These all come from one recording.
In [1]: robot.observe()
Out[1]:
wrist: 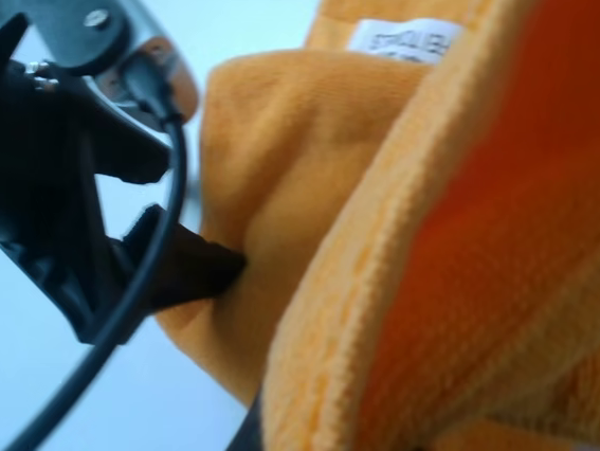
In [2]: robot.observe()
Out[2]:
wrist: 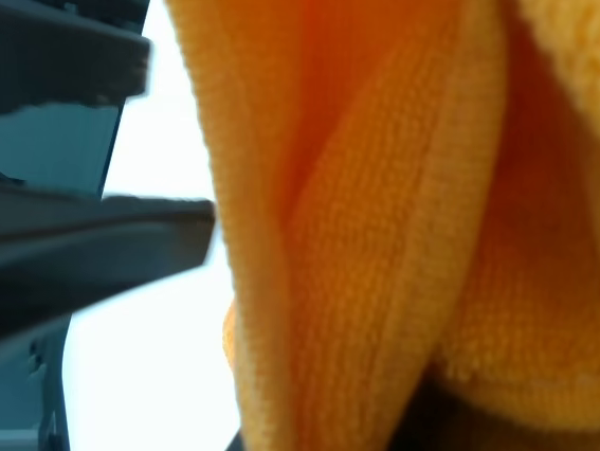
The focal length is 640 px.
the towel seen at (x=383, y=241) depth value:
82 mm
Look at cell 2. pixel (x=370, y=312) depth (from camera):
81 mm
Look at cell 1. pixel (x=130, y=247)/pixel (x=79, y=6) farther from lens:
pixel (x=130, y=247)
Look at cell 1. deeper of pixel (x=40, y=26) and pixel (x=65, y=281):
pixel (x=65, y=281)
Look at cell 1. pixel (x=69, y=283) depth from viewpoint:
240 mm
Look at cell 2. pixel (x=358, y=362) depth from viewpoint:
80 mm
